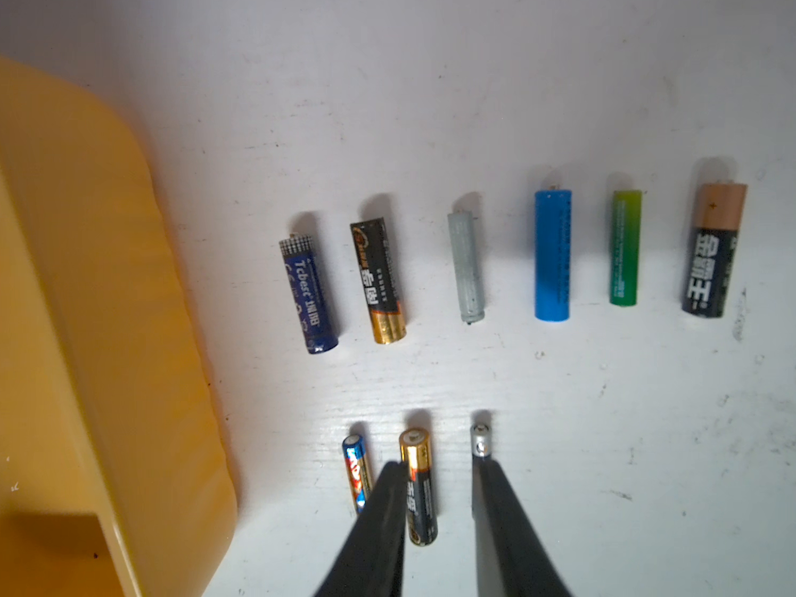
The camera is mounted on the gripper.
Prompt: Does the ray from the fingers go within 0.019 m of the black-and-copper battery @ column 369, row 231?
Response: no

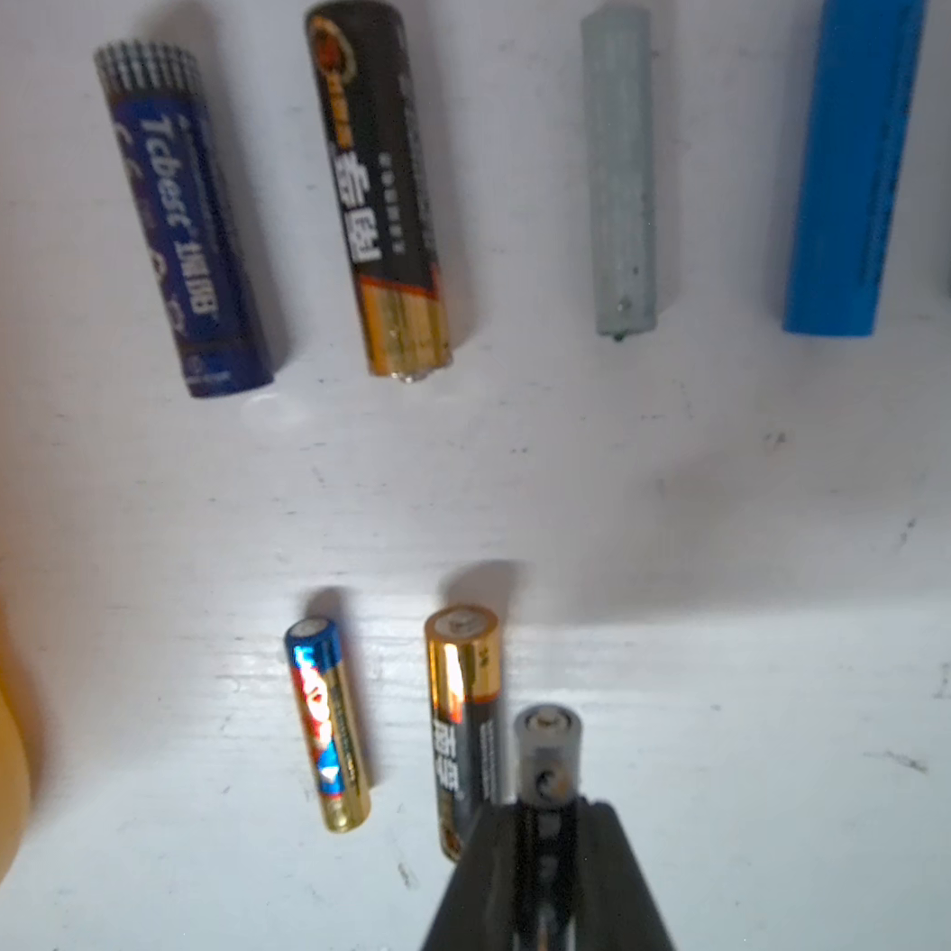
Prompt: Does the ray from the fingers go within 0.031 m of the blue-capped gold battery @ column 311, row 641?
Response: no

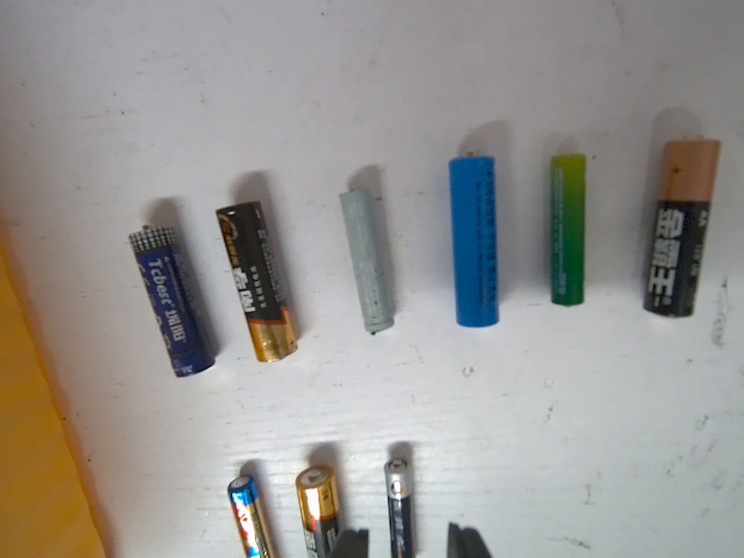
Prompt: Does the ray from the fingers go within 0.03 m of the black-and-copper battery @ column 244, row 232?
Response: no

